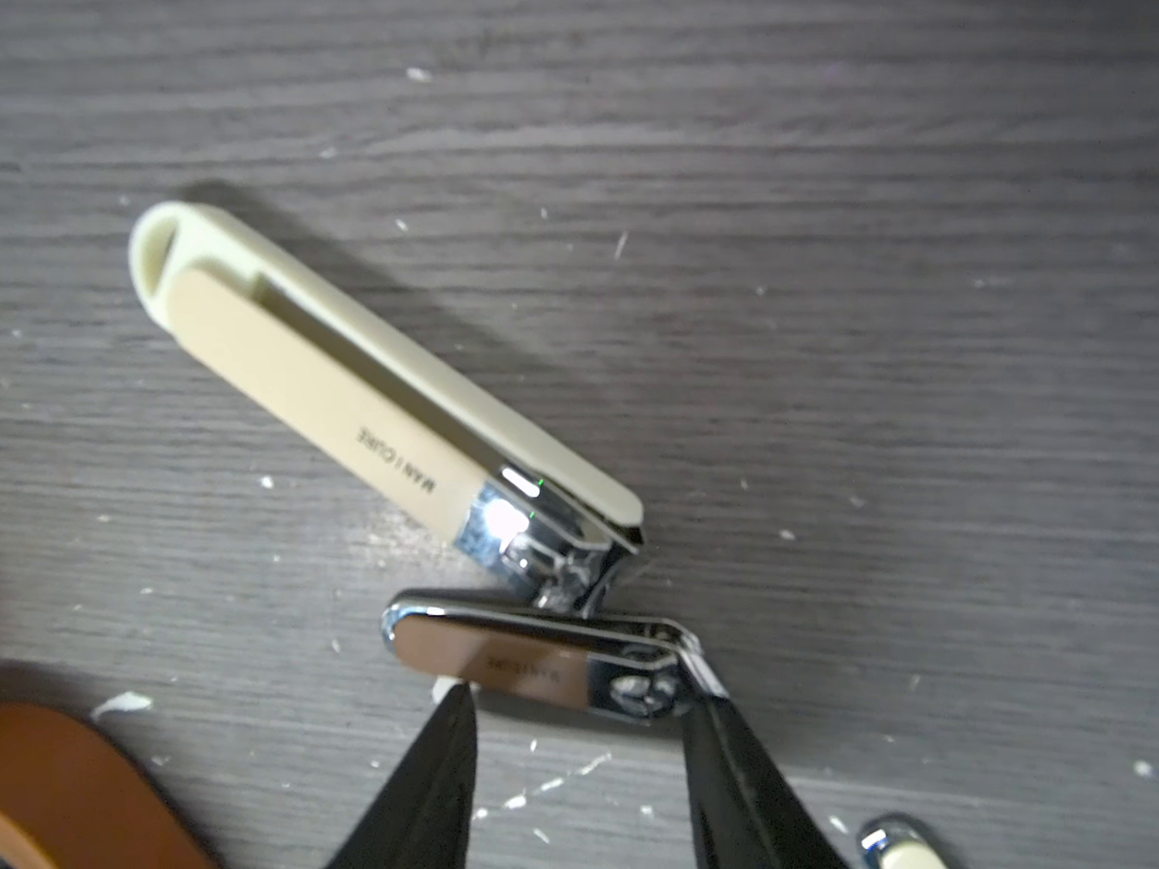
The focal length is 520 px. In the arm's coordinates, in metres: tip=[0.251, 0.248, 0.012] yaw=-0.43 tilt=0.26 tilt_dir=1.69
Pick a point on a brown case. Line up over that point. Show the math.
Brown case: at (30, 778)
Spot straight below the gripper: (604, 704)
Offset right in the image ≈ -0.112 m
Offset up in the image ≈ -0.019 m
Image right, in the arm's axes = (cos(yaw), sin(yaw)) = (cos(-0.43), sin(-0.43)) = (0.909, -0.417)
Image up, in the arm's axes = (-sin(yaw), cos(yaw)) = (0.417, 0.909)
Move = offset right * image right + offset up * image up = -0.112 * (0.909, -0.417) + (-0.019) * (0.417, 0.909) = (-0.110, 0.029) m
New position = tip + move = (0.251, 0.248) + (-0.110, 0.029) = (0.141, 0.277) m
Distance to move = sqrt((-0.110)^2 + 0.029^2) = 0.114 m
Already lined up (within 0.02 m)? 0.114 >= 0.02, so no
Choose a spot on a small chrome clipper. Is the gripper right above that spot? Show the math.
Small chrome clipper: at (520, 662)
Spot straight below the gripper: (604, 704)
Offset right in the image ≈ -0.014 m
Offset up in the image ≈ 0.009 m
Image right, in the arm's axes = (cos(yaw), sin(yaw)) = (cos(-0.43), sin(-0.43)) = (0.909, -0.417)
Image up, in the arm's axes = (-sin(yaw), cos(yaw)) = (0.417, 0.909)
Move = offset right * image right + offset up * image up = -0.014 * (0.909, -0.417) + 0.009 * (0.417, 0.909) = (-0.009, 0.014) m
New position = tip + move = (0.251, 0.248) + (-0.009, 0.014) = (0.242, 0.262) m
Distance to move = sqrt((-0.009)^2 + 0.014^2) = 0.017 m
Lined up (within 0.02 m)? 0.017 < 0.02, so yes
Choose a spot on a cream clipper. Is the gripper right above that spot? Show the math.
Cream clipper: at (358, 392)
Spot straight below the gripper: (604, 704)
Offset right in the image ≈ -0.034 m
Offset up in the image ≈ 0.056 m
Image right, in the arm's axes = (cos(yaw), sin(yaw)) = (cos(-0.43), sin(-0.43)) = (0.909, -0.417)
Image up, in the arm's axes = (-sin(yaw), cos(yaw)) = (0.417, 0.909)
Move = offset right * image right + offset up * image up = -0.034 * (0.909, -0.417) + 0.056 * (0.417, 0.909) = (-0.008, 0.065) m
New position = tip + move = (0.251, 0.248) + (-0.008, 0.065) = (0.243, 0.313) m
Distance to move = sqrt((-0.008)^2 + 0.065^2) = 0.065 m
Lined up (within 0.02 m)? 0.065 >= 0.02, so no
